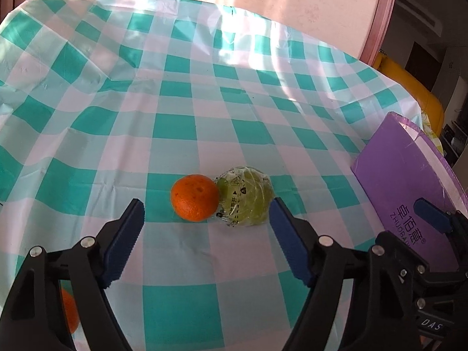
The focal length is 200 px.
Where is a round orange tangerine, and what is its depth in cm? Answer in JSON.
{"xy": [195, 201], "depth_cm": 15.5}
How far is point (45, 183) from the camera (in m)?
0.146
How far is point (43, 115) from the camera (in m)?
0.220
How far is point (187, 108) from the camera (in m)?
0.308
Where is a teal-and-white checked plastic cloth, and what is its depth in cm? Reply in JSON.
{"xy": [176, 128], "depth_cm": 26.6}
